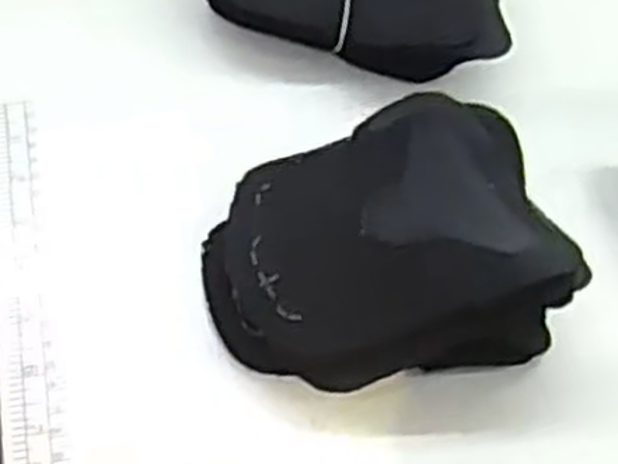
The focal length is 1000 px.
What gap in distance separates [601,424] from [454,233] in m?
0.10

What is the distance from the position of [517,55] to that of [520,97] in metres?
0.03

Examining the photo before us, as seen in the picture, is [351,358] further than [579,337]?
No

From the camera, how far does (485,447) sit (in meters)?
0.41

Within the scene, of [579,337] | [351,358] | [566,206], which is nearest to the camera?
[351,358]

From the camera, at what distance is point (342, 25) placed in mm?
529

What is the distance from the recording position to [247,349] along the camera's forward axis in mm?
423

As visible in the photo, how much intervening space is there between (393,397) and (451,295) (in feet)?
0.17

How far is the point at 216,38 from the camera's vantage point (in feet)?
1.77

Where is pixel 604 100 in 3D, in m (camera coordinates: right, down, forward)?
(0.160, -0.072, 0.566)

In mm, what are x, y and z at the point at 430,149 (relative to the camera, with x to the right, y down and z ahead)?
(52, -36, 441)

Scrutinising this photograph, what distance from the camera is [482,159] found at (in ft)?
1.46

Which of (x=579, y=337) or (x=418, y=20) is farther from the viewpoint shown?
(x=418, y=20)

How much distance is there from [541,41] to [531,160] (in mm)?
100

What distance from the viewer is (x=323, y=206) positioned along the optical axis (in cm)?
42.9

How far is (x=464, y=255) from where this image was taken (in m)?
0.41

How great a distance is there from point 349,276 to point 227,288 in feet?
0.18

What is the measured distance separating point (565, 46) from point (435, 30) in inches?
4.09

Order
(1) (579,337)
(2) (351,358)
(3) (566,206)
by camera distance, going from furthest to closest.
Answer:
(3) (566,206), (1) (579,337), (2) (351,358)

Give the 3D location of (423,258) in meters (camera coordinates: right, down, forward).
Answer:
(0.046, 0.010, 0.409)

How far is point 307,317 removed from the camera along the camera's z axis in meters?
0.41

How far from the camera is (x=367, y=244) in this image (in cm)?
41.5

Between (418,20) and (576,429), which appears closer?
(576,429)
